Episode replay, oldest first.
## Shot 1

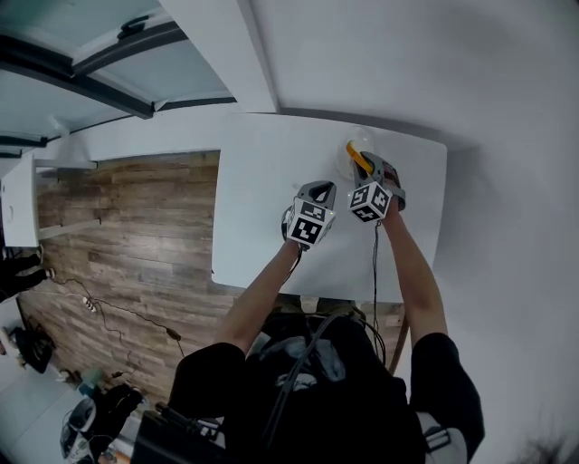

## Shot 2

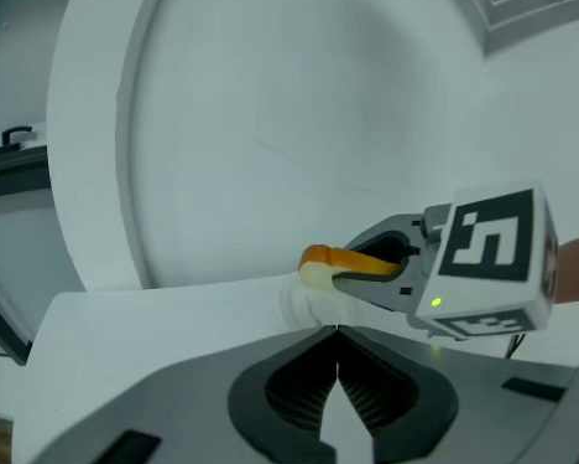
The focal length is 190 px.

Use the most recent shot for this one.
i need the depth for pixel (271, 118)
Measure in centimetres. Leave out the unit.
27.5

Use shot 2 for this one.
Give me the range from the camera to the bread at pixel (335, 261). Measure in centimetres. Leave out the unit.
18.8

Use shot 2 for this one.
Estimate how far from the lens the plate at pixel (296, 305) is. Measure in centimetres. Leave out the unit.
28.0

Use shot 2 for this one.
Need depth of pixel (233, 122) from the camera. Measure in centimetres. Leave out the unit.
26.1

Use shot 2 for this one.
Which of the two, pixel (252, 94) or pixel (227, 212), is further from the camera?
pixel (227, 212)

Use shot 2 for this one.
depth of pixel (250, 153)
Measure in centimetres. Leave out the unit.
29.3

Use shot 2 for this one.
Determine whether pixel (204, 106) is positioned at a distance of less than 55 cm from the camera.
yes

